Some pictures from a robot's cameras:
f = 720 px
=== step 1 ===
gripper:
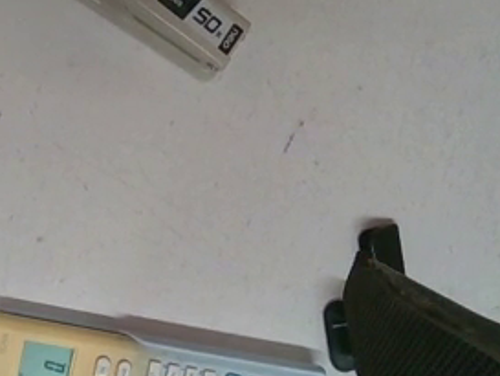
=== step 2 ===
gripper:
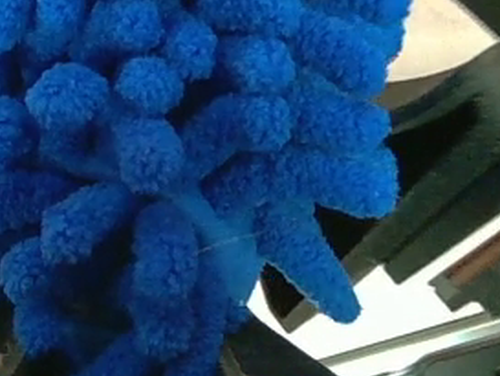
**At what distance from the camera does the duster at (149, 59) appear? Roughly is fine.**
10 centimetres

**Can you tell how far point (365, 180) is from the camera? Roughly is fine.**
11 centimetres

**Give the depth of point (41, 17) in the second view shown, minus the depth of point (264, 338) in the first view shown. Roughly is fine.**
-26 centimetres

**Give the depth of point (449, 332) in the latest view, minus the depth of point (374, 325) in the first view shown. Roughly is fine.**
27 centimetres

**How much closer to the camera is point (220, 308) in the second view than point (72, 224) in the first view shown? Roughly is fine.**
22 centimetres

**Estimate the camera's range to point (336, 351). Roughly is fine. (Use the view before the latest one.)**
37 centimetres

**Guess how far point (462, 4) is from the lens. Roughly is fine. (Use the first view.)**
38 centimetres

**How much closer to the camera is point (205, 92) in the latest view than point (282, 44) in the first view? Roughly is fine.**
24 centimetres

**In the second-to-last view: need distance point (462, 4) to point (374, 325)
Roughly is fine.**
28 centimetres

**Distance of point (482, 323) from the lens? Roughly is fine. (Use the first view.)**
11 centimetres

